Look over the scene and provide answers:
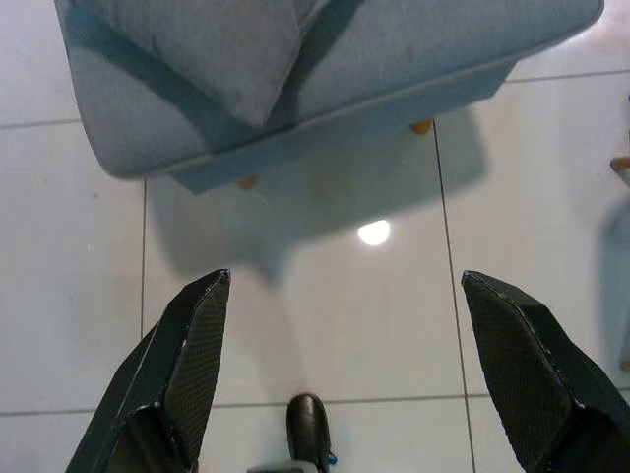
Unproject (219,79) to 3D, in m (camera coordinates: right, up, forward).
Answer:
(-0.074, 0.116, 0.308)

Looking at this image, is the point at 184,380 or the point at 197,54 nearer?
the point at 184,380

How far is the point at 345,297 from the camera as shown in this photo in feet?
2.335

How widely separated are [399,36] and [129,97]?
0.858 feet

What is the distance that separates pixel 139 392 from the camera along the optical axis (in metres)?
0.069

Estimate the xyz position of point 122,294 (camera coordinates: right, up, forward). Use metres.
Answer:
(-0.367, -0.121, 0.761)

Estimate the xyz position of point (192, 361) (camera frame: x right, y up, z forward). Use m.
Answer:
(-0.025, -0.026, 0.081)

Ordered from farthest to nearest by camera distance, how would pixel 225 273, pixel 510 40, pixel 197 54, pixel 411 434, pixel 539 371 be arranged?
1. pixel 411 434
2. pixel 510 40
3. pixel 197 54
4. pixel 225 273
5. pixel 539 371

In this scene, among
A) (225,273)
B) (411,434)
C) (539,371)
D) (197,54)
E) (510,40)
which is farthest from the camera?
(411,434)

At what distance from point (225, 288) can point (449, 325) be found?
0.633m

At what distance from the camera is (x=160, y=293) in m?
0.753

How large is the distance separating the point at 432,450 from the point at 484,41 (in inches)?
23.52

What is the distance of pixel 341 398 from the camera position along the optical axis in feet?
2.215

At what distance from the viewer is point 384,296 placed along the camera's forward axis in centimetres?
70.2

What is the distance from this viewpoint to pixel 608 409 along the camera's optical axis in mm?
65

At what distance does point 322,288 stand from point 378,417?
233 millimetres

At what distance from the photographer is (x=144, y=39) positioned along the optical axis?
0.301m

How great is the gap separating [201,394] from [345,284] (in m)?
0.642

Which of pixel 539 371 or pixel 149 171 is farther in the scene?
pixel 149 171

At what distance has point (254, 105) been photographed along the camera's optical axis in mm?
323

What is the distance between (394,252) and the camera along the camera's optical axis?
0.722 m

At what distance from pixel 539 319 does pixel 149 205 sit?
0.799 metres

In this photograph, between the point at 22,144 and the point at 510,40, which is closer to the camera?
the point at 510,40
